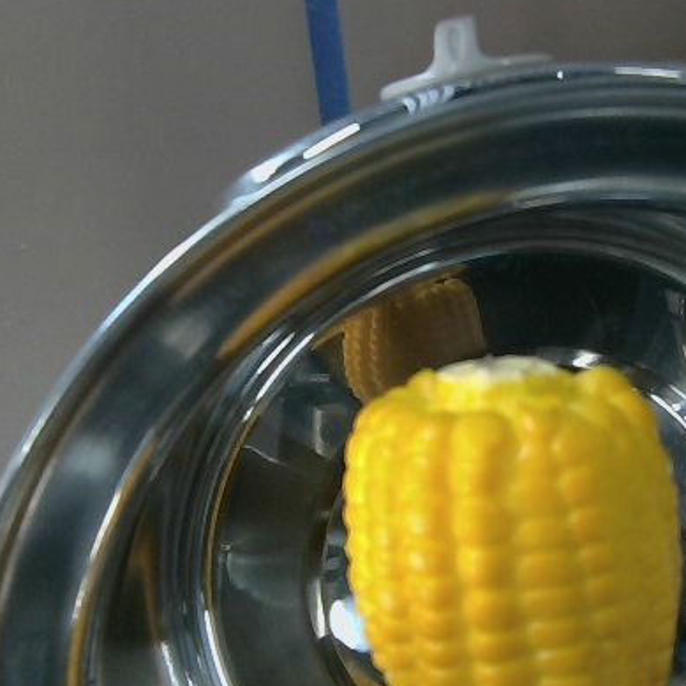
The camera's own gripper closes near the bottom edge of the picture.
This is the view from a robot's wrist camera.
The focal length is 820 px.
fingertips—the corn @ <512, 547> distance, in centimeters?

5.4

